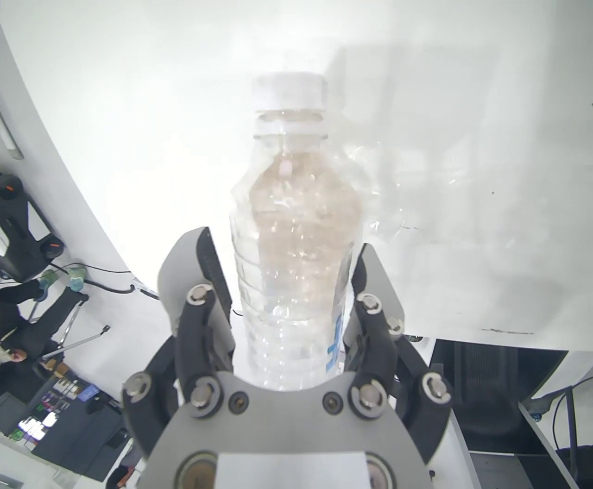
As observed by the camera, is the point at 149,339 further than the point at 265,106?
Yes

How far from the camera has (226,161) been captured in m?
0.141

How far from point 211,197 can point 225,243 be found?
41 millimetres

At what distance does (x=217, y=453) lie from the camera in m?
0.049

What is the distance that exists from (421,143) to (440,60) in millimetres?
35

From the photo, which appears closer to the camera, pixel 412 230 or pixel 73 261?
pixel 412 230

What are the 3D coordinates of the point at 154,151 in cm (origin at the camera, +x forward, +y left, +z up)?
(15.0, 9.3, 6.6)

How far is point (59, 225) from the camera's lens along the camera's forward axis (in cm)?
129.5

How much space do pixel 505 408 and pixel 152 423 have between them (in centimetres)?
84.6

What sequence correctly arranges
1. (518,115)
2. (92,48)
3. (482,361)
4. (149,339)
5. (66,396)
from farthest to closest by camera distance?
(66,396) → (149,339) → (482,361) → (92,48) → (518,115)

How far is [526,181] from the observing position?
4.06 inches

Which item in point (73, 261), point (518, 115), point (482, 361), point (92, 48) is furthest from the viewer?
point (73, 261)

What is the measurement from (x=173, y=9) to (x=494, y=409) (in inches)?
36.12

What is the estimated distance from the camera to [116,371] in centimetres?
268.8

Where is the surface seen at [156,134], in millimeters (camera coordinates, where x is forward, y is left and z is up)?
(142, 87, 75)

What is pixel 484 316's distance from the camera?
15.7 cm

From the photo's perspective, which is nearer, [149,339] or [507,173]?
[507,173]

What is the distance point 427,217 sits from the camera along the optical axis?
128 mm

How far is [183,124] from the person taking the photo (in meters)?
0.134

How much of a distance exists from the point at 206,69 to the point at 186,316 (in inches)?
4.92

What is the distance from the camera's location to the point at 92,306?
71.36 inches

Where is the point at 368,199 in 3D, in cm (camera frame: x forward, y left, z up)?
(13.2, -4.8, 2.8)
